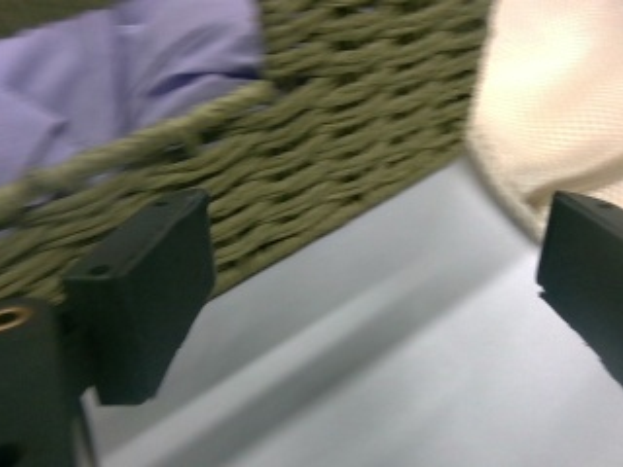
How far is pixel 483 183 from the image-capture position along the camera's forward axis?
0.587 feet

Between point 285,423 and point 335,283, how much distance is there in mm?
50

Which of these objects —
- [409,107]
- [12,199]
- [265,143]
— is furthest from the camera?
[409,107]

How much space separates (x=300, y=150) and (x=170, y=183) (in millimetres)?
40

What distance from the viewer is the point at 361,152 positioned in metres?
0.15

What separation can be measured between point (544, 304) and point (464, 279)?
29 mm

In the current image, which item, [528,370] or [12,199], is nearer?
[12,199]

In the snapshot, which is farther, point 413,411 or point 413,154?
point 413,154

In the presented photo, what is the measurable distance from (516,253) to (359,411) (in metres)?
0.09

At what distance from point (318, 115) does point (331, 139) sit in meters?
0.01

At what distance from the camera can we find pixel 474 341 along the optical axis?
0.445 feet

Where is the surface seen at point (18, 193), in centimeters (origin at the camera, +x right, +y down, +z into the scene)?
(-6.2, -0.9, 9.5)

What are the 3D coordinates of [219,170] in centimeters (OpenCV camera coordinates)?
(-2.5, -1.7, 11.8)

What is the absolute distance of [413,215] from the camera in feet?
0.56

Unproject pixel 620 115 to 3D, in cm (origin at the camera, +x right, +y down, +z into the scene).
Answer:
(15.0, -5.7, 19.0)

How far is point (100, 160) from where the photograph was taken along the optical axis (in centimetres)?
9.9

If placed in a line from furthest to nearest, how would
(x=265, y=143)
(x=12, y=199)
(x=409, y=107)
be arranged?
(x=409, y=107)
(x=265, y=143)
(x=12, y=199)

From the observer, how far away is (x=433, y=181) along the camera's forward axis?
0.18m

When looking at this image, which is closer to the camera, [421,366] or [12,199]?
[12,199]

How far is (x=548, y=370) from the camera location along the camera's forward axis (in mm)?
128

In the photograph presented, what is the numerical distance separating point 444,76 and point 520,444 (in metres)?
0.12

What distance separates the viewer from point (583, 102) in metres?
0.20

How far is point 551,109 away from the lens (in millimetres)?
197
